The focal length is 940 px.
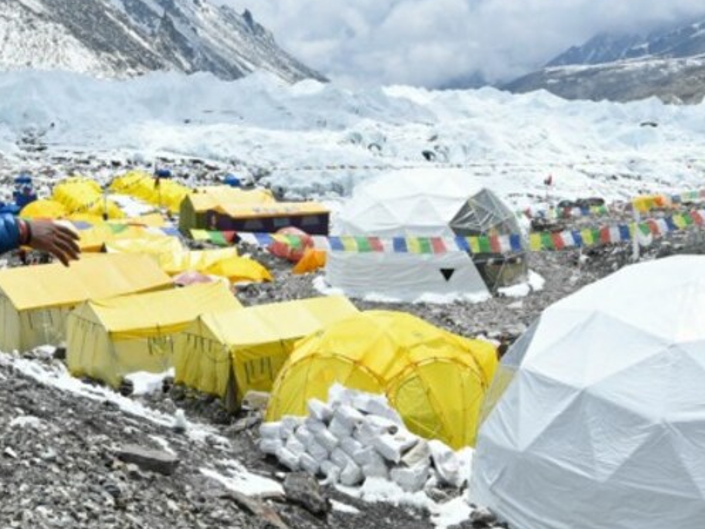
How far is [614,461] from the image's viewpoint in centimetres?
989

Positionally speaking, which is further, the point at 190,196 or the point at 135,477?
the point at 190,196

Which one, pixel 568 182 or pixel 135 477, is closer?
pixel 135 477

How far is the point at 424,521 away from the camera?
413 inches

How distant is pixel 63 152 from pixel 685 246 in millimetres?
36973

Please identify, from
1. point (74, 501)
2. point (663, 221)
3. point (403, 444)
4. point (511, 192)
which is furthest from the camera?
point (511, 192)

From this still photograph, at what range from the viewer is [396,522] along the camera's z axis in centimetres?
1014

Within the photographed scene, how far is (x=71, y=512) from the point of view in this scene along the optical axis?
6.53 metres

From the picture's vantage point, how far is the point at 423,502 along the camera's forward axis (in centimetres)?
1080

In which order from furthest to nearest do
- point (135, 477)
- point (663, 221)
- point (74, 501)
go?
point (663, 221)
point (135, 477)
point (74, 501)

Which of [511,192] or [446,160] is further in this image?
[446,160]

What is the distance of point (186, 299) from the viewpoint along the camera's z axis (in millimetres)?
17672

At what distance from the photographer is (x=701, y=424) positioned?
9.61m

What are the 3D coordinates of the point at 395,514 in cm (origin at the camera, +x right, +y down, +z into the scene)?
(47, 276, 1038)

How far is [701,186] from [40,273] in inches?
1686

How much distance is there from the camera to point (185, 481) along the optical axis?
28.1 feet

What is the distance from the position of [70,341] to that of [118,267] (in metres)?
3.55

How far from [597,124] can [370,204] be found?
166 ft

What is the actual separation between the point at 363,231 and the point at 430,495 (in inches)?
630

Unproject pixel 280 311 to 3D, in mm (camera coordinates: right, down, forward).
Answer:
(-1257, 813, 16192)

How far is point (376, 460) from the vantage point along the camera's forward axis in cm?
1104

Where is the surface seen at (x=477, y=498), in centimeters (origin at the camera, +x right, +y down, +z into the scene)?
(146, 275, 1109)

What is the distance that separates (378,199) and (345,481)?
56.1ft
